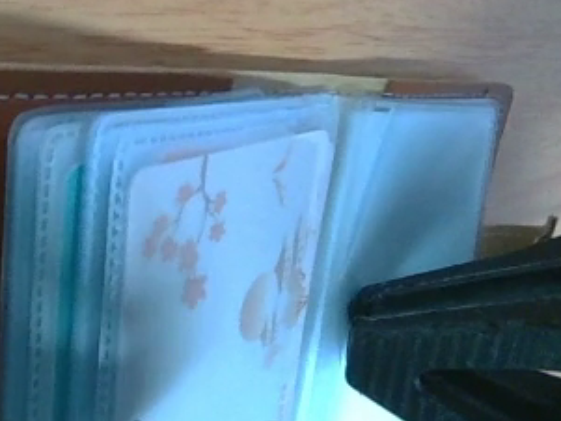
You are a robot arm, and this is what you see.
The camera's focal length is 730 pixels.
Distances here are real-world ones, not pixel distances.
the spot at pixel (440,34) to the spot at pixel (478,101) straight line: 0.020m.
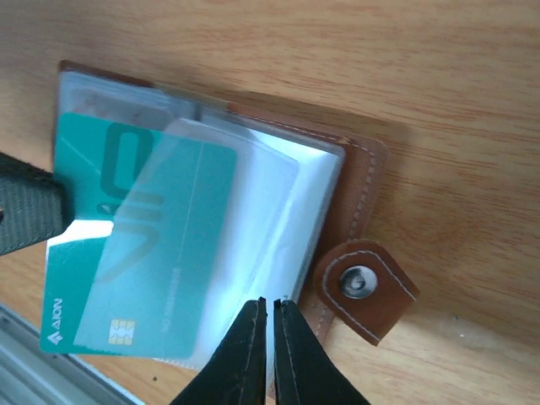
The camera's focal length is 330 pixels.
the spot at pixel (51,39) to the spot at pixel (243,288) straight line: 0.157m.
